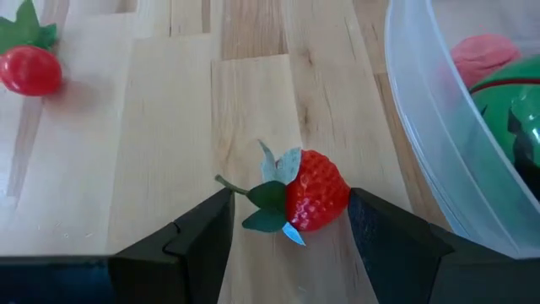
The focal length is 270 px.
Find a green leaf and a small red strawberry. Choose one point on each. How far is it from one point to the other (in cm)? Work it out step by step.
Green leaf: at (267, 220), depth ≈ 11.1 cm
Small red strawberry: at (300, 198), depth ≈ 10.4 cm
Gap across the image ≈ 1.7 cm
Depth gap = 11.1 − 10.4 = 0.7 cm
Straight-line distance = √(gap across the image² + depth gap²) = √(1.7² + 0.7²) = 1.8 cm
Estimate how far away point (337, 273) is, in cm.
11.1
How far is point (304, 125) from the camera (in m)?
0.135
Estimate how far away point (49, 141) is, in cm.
13.6
